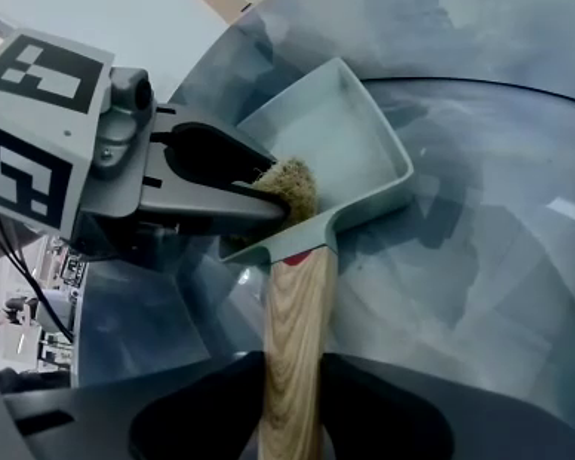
Find the distance between the wooden handle at (x=297, y=319) and the camera. (Unit: metres) No need to be exact. Digits only.
Answer: 0.11
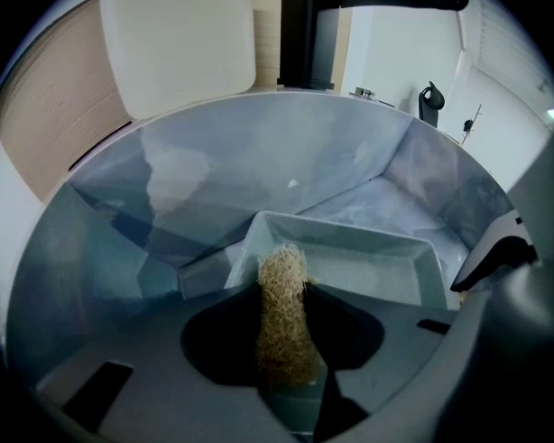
Find the distance between the tan scrubber at (x=281, y=270) and the camera. (Unit: metres) No need to be exact. Digits only.
Answer: 0.10
